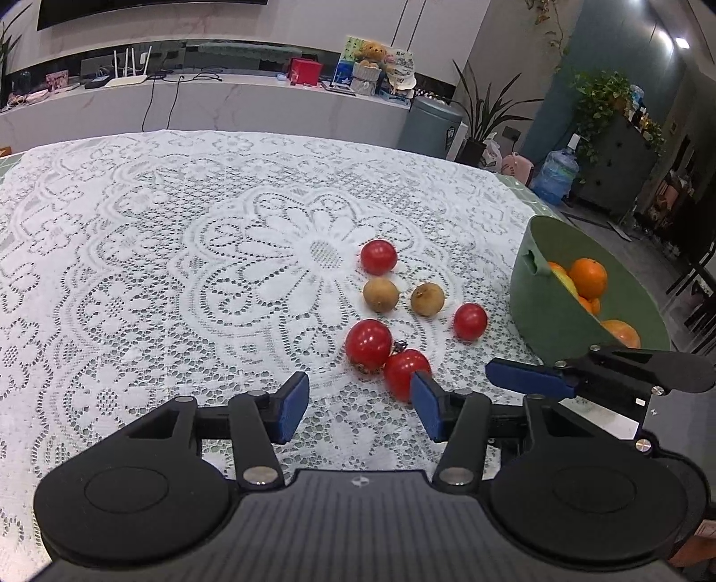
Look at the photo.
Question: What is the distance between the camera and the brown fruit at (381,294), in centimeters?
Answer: Around 24.4 centimeters.

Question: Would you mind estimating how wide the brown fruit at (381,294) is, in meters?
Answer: Around 0.028 meters.

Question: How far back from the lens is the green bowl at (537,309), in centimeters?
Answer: Around 24.4 centimeters.

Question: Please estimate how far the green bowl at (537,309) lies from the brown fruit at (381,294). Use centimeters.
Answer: Around 12.9 centimeters.

